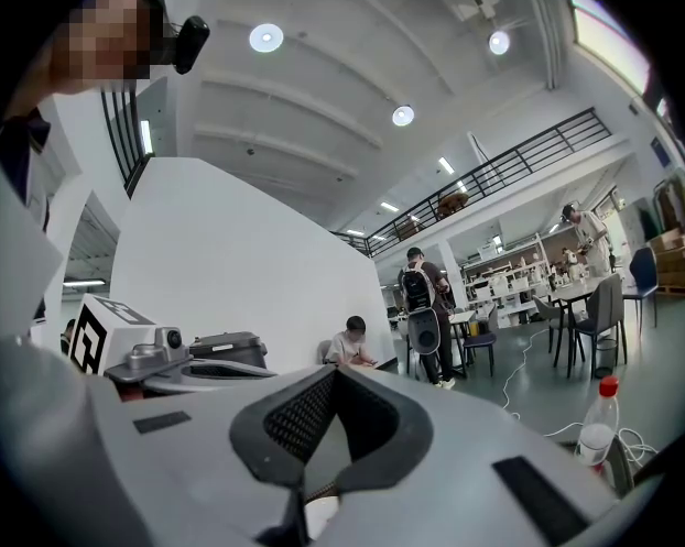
Can you tell if the spot at 486,254 is more than 700 centimeters away from the camera?
no
Identify the one closer to the camera: the spot at 208,274 or the spot at 323,208.
spot at 208,274
Pick the farther one: the spot at 326,140 or the spot at 246,258.
spot at 326,140
In terms of distance from the camera, does the spot at 295,231 exceed the spot at 213,206?
yes
